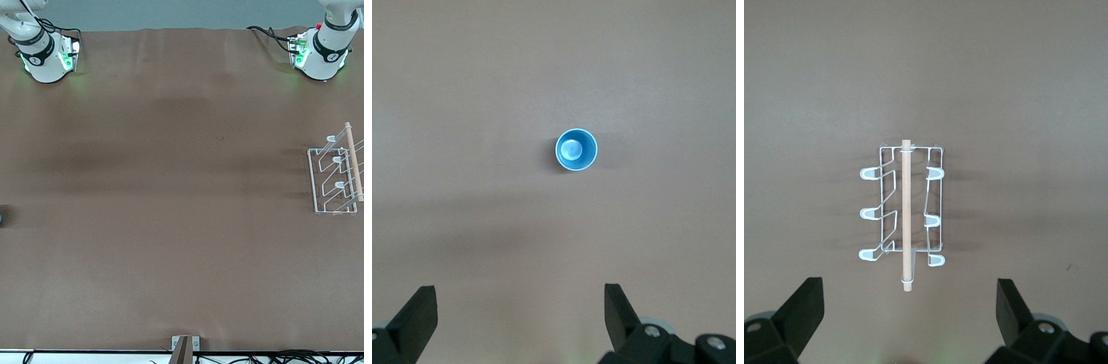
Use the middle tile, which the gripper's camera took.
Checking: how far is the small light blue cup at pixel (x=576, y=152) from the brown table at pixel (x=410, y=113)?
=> ~37.8 cm
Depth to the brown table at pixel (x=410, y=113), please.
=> ~63.7 cm
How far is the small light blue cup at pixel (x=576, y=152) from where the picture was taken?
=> ~63.8 cm
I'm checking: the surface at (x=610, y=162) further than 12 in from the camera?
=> yes
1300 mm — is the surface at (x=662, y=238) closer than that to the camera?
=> yes
